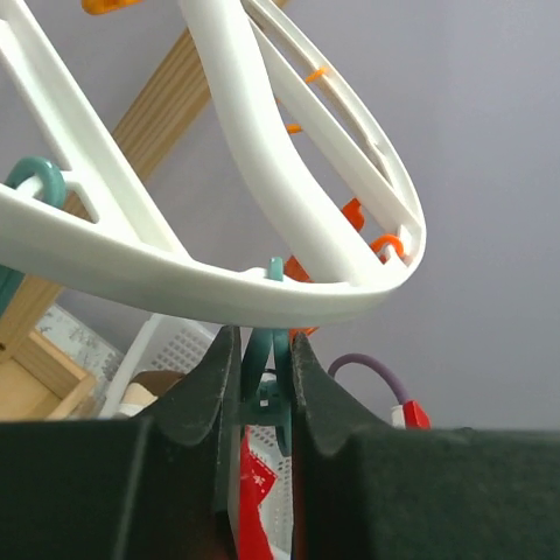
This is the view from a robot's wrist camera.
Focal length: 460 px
Query: How far left/right must the TCP travel to sit in line with the teal clip near x=266, y=399? In millimeters, please.
Result: 1 millimetre to the right
Query: How far into the scene is the teal clip near x=266, y=399, counting from the camera? In millimeters, please.
Result: 127 millimetres
